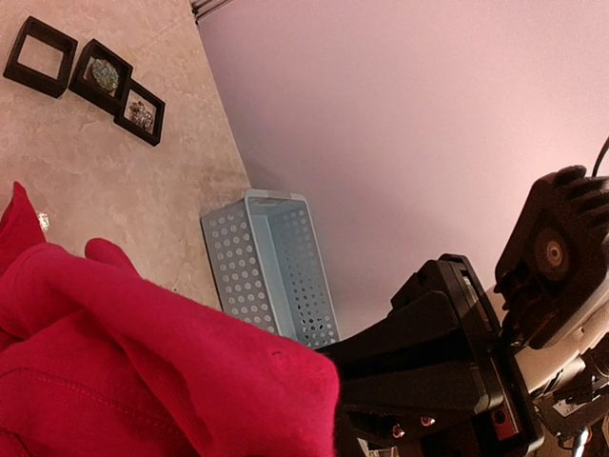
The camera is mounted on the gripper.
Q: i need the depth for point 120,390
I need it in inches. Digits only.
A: 2.8
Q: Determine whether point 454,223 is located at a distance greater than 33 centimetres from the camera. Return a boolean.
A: true
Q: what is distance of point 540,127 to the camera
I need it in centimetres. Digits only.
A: 48.0
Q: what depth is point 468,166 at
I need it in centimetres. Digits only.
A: 53.9
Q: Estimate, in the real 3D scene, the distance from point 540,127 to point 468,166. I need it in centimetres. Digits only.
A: 16.3
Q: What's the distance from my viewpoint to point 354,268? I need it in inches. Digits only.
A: 25.5
